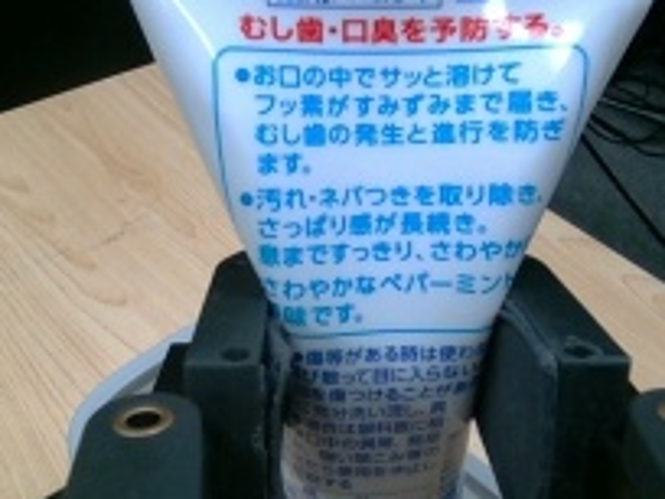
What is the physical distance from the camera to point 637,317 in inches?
15.12

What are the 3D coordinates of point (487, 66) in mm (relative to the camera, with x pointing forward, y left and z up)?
(75, -16, 19)

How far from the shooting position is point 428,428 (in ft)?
0.297

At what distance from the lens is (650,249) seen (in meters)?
1.475

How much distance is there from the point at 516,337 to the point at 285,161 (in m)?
0.033

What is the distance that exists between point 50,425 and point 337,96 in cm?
28.4

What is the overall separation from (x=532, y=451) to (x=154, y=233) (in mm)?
353

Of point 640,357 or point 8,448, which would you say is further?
point 640,357

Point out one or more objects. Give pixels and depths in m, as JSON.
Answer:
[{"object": "white toothpaste tube", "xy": [389, 187], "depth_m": 0.078}]

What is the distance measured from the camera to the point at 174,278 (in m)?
0.382

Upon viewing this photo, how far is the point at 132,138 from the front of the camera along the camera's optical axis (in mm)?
473

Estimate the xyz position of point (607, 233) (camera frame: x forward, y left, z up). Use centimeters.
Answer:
(150.8, -58.2, 3.5)

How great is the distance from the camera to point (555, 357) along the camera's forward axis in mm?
74

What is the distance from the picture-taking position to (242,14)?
0.072m

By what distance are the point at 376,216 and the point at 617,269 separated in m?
0.369

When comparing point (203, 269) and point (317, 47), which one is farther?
point (203, 269)

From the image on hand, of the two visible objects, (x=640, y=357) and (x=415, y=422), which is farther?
(x=640, y=357)

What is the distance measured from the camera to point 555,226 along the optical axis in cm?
43.5
